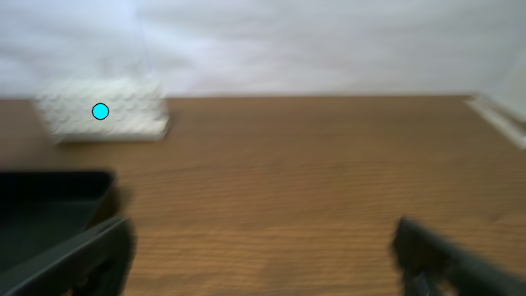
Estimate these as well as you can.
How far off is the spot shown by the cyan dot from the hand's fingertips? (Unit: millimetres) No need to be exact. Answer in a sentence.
I'd put it at 424 mm.
